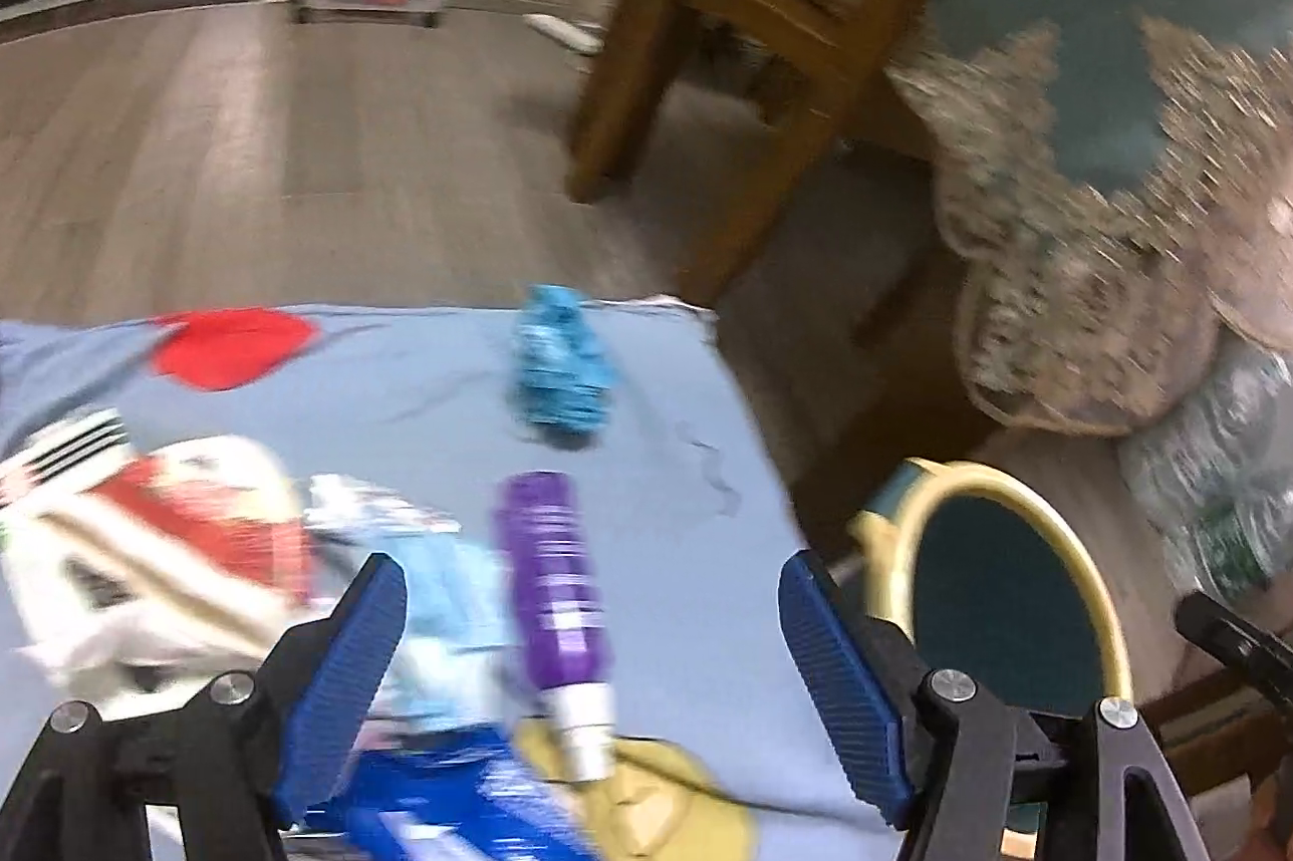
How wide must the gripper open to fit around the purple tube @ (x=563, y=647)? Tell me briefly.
Just about 3.1 centimeters.
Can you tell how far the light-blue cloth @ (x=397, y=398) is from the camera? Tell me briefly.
The camera is 29.0 centimeters from the light-blue cloth @ (x=397, y=398).
